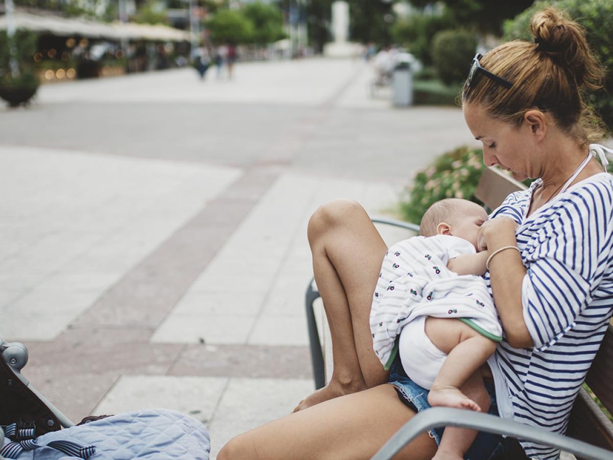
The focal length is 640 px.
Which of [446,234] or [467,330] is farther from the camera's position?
[446,234]

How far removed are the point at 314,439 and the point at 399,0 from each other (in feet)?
94.3

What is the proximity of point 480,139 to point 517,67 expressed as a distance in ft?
0.78

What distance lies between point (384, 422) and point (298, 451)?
0.78 feet

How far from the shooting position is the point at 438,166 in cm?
587

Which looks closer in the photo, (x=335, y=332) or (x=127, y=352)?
(x=335, y=332)

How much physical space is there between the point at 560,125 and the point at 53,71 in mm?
35690

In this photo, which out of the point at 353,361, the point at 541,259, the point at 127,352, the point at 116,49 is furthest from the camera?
the point at 116,49

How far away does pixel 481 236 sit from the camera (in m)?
1.84

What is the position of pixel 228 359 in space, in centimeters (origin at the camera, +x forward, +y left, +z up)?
(359, 44, -72)

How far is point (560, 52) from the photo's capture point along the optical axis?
5.53ft

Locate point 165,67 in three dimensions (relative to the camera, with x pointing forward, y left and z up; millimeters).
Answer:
(52188, 11410, 13150)

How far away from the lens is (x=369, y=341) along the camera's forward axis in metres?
1.94

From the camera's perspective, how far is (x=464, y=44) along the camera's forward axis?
17375mm

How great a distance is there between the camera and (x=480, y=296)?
1.66m

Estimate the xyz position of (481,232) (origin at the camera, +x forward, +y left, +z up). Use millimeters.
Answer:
(1782, -486, -8)

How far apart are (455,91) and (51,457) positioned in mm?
18164

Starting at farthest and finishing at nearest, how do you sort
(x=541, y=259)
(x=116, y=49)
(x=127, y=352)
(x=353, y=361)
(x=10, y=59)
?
1. (x=116, y=49)
2. (x=10, y=59)
3. (x=127, y=352)
4. (x=353, y=361)
5. (x=541, y=259)

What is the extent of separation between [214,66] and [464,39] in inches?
1423

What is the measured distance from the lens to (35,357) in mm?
3584

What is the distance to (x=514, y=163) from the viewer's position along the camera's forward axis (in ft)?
5.80

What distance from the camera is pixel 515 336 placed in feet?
5.19

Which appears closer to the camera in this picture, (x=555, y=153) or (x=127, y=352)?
(x=555, y=153)
